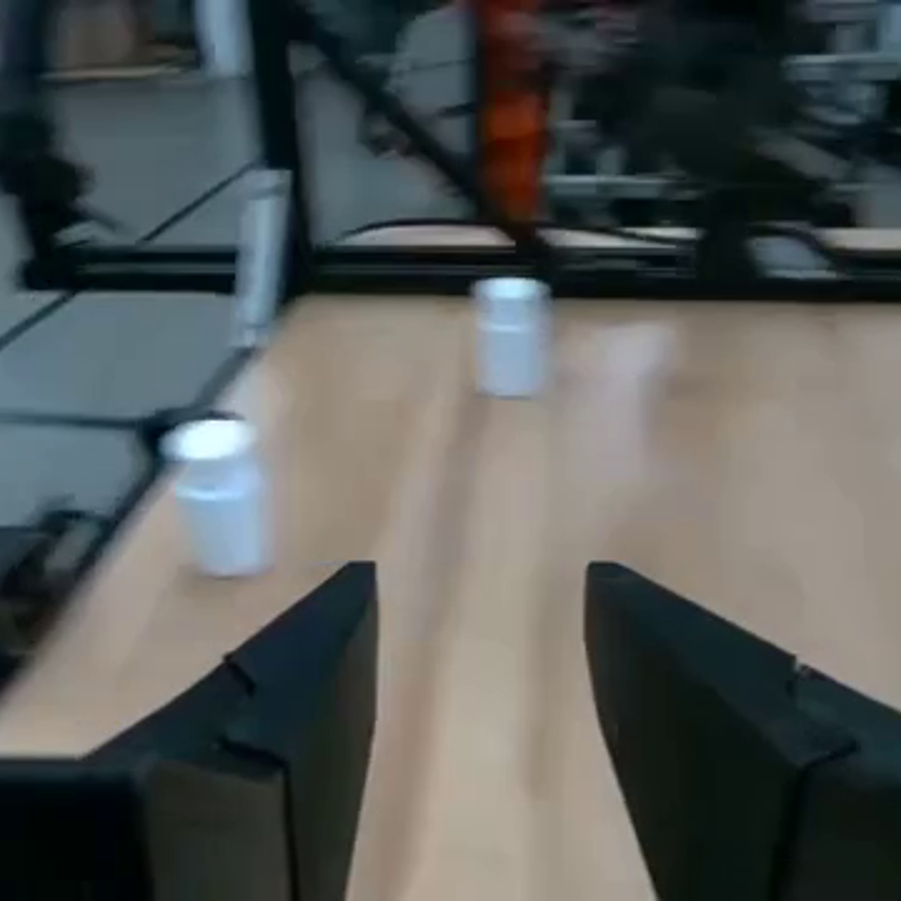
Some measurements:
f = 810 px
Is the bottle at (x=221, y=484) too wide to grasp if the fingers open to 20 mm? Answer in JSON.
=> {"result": true}
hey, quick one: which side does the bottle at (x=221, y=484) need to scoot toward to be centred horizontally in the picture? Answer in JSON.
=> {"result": "right"}
